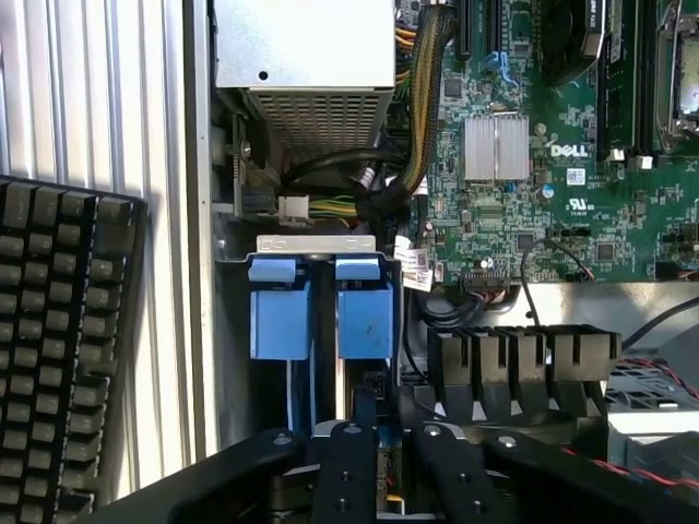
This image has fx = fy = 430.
Prompt: At what distance from the camera does the silver bracket at (317, 245) appear?
[1] 1.8 inches [2] 11.8 inches [3] 6.4 inches [4] 3.4 inches
Response: 3

Prompt: closest to cam between the silver power supply at (304, 56) and the slatted table at (98, 98)?
[1] the slatted table [2] the silver power supply
Response: 2

Prompt: What distance is the small silver heatsink at (496, 146) from the camera at?
[1] 7.3 inches [2] 11.4 inches [3] 17.9 inches
Response: 2

